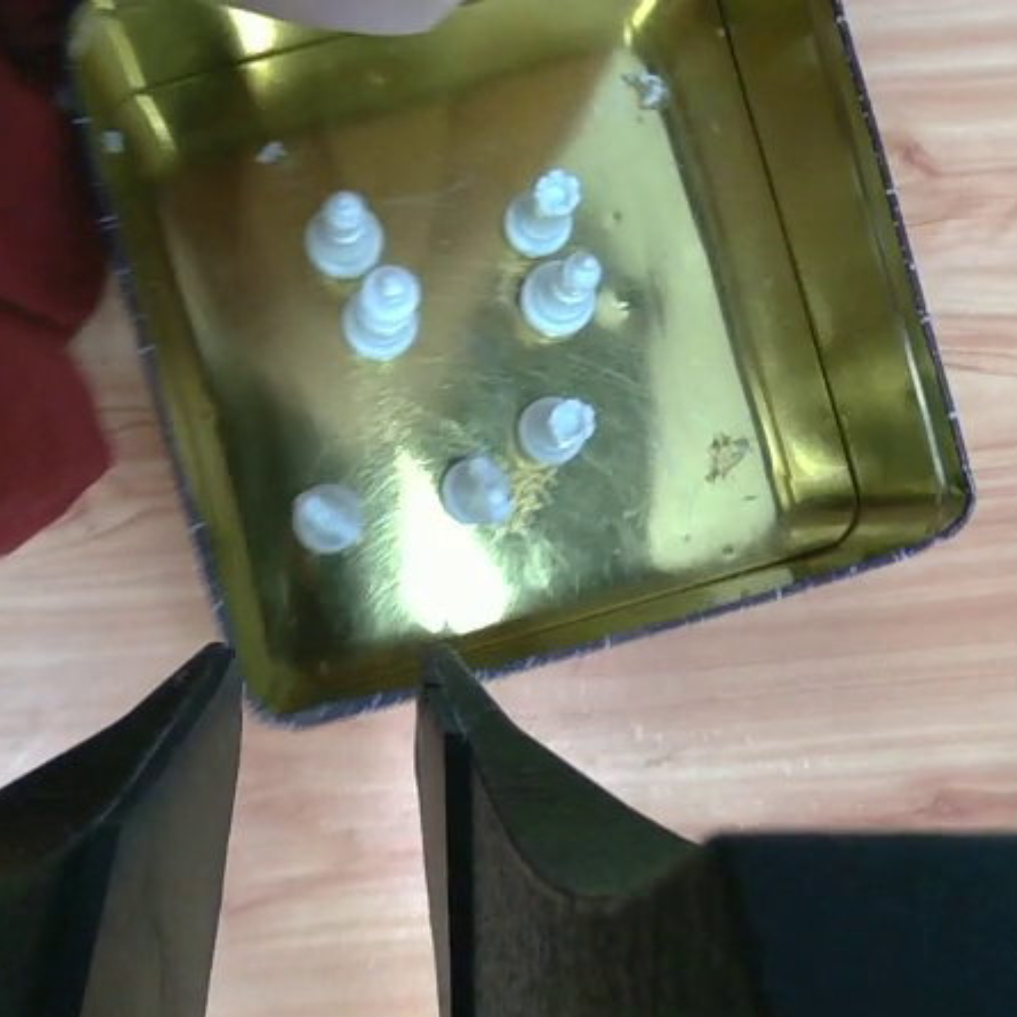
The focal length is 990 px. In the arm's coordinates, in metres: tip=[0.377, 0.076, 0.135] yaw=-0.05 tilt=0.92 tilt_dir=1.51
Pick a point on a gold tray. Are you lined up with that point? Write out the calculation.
Gold tray: at (769, 474)
Spot straight below the gripper: (335, 637)
Offset right in the image: about 0.117 m
Offset up in the image: about 0.044 m
Image right, in the arm's axes = (cos(yaw), sin(yaw)) = (cos(-0.05), sin(-0.05)) = (0.999, -0.050)
Image up, in the arm's axes = (-sin(yaw), cos(yaw)) = (0.050, 0.999)
Move = offset right * image right + offset up * image up = 0.117 * (0.999, -0.050) + 0.044 * (0.050, 0.999) = (0.119, 0.038) m
Target = tip + move = (0.377, 0.076) + (0.119, 0.038) = (0.496, 0.114) m
Distance to move = sqrt(0.119^2 + 0.038^2) = 0.125 m
Lined up (within 0.02 m)? 0.125 >= 0.02, so no
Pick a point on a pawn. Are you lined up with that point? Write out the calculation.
Pawn: at (558, 286)
Spot straight below the gripper: (335, 637)
Offset right in the image: about 0.056 m
Offset up in the image: about 0.089 m
Image right, in the arm's axes = (cos(yaw), sin(yaw)) = (cos(-0.05), sin(-0.05)) = (0.999, -0.050)
Image up, in the arm's axes = (-sin(yaw), cos(yaw)) = (0.050, 0.999)
Move = offset right * image right + offset up * image up = 0.056 * (0.999, -0.050) + 0.089 * (0.050, 0.999) = (0.060, 0.086) m
Target = tip + move = (0.377, 0.076) + (0.060, 0.086) = (0.437, 0.162) m
Distance to move = sqrt(0.060^2 + 0.086^2) = 0.105 m
Lined up (within 0.02 m)? 0.105 >= 0.02, so no
